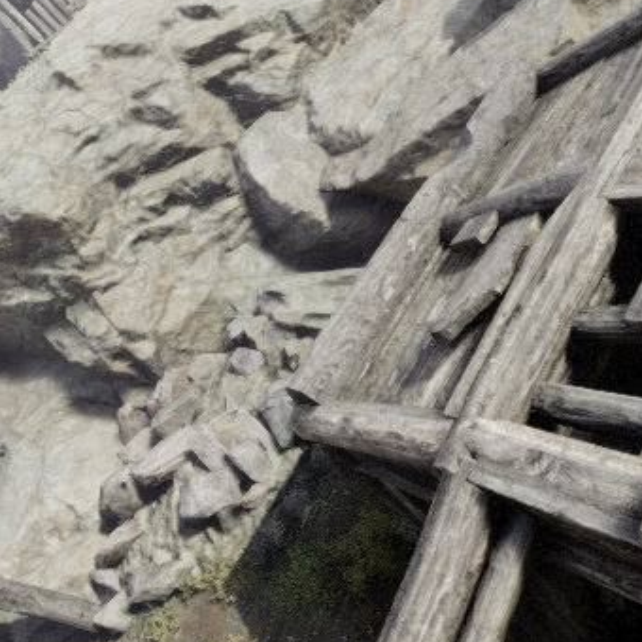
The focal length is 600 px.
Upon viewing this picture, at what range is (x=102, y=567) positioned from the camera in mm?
10735

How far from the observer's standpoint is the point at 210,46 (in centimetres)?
1308

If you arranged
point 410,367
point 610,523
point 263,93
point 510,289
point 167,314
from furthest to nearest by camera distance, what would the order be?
point 263,93, point 167,314, point 410,367, point 510,289, point 610,523

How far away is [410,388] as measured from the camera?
469cm

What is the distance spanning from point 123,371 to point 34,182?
394 cm

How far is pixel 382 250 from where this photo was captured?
5910mm

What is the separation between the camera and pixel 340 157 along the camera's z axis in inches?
467

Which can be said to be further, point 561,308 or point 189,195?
point 189,195

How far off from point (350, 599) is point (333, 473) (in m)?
2.00

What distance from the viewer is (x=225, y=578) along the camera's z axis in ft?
30.0

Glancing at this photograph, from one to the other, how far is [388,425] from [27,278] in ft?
36.0

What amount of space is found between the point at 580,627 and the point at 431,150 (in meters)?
7.25

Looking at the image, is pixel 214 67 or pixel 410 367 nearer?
pixel 410 367

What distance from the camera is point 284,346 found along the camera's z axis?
1081 centimetres

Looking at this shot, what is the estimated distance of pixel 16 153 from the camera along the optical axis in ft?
41.5

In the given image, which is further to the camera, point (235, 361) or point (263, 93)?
point (263, 93)

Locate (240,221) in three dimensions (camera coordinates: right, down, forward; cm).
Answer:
(-164, -204, 1306)

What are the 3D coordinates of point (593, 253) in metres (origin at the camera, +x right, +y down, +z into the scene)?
(1.80, -0.43, 3.90)

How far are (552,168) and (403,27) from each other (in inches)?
360

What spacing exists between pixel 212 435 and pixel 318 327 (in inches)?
101

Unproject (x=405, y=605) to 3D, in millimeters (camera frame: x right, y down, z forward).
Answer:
(482, 1616, 3291)

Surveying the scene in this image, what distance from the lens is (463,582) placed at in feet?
10.6

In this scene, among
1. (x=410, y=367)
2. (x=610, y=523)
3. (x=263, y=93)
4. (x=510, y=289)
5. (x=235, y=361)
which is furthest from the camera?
(x=263, y=93)
